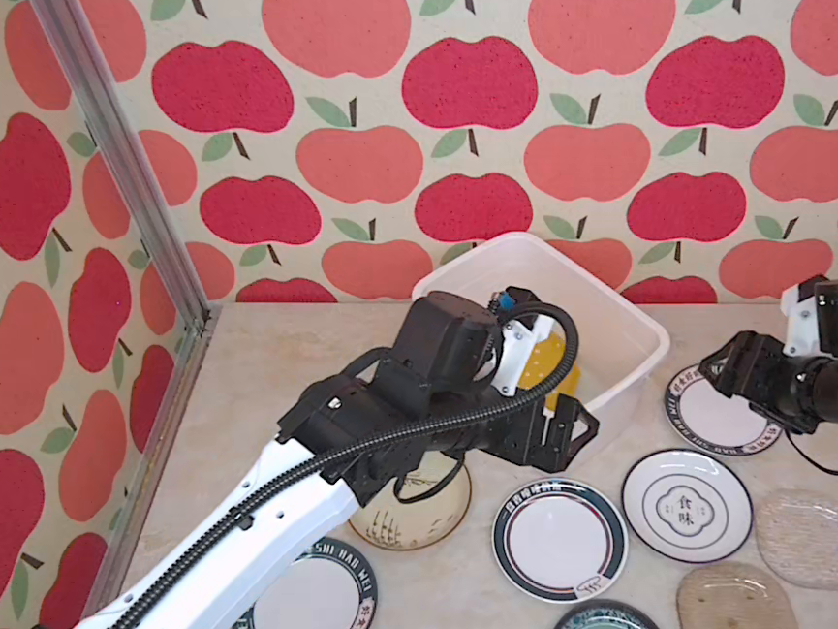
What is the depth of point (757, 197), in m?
1.11
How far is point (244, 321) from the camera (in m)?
1.23
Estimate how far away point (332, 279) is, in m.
1.22
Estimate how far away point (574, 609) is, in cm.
89.2
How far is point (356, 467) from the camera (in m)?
0.47
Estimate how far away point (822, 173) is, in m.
1.07
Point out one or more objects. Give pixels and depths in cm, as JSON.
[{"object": "white plate green red rim", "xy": [558, 540], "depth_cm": 95.5}, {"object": "brown translucent glass plate", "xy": [741, 620], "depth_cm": 88.9}, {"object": "white plate black flower outline", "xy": [691, 506], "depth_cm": 98.7}]
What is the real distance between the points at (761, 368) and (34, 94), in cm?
87.2
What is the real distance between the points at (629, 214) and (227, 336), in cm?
70.3
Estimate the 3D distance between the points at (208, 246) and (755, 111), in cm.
87.0
